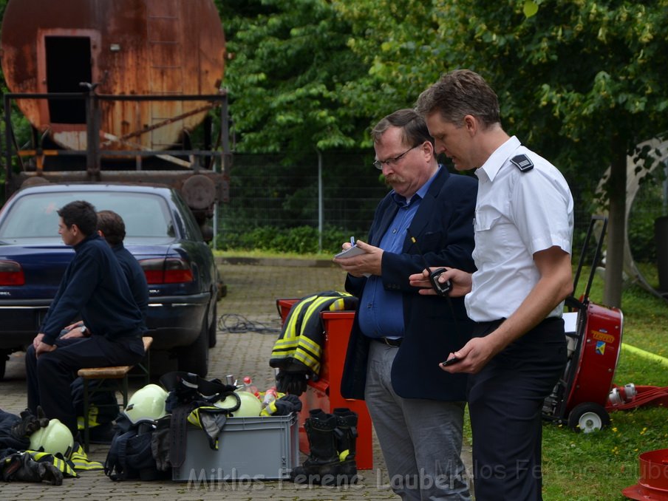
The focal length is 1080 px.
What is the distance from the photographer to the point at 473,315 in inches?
143

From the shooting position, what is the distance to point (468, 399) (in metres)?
3.72

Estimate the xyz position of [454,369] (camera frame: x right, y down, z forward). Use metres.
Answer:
(0.40, 0.39, 3.53)

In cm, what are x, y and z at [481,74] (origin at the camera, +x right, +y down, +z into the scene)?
(181, -216, 1321)

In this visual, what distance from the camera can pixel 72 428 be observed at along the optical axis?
7.36 metres

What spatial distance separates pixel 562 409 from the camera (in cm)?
747

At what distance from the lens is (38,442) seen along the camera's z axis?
6.83 metres

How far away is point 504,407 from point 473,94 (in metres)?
1.04

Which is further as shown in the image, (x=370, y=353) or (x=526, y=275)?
(x=370, y=353)

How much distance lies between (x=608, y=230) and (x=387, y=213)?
10.7m

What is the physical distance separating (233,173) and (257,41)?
349cm

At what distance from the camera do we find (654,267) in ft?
58.6

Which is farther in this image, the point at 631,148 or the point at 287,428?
the point at 631,148

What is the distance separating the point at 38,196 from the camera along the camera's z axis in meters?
10.2

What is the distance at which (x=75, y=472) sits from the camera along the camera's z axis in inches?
265

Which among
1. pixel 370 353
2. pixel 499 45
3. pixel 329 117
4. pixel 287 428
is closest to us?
pixel 370 353

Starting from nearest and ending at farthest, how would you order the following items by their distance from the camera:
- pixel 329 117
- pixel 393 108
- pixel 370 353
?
pixel 370 353 → pixel 393 108 → pixel 329 117

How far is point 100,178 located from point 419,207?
9.36 m

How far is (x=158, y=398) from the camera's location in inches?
280

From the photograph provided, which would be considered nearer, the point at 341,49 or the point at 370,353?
the point at 370,353

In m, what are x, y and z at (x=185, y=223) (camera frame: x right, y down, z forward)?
(-1.41, -0.26, 10.26)

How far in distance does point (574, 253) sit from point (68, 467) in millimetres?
16820

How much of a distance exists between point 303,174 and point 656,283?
1162 centimetres
